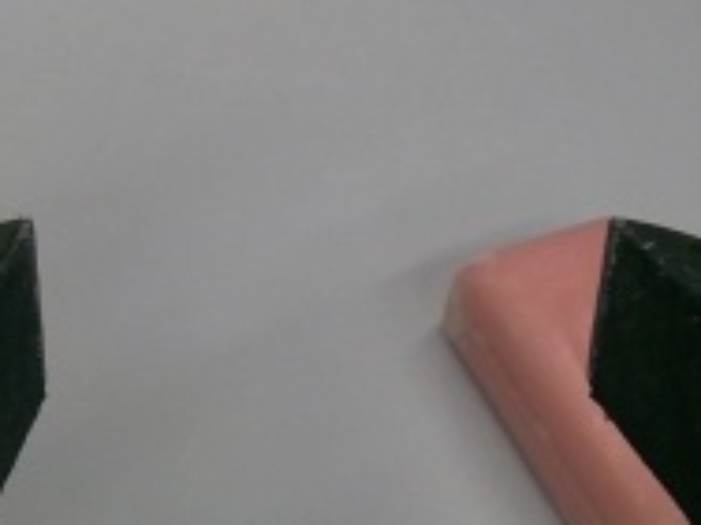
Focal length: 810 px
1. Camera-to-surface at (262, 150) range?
252 millimetres
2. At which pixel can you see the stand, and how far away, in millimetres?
not found
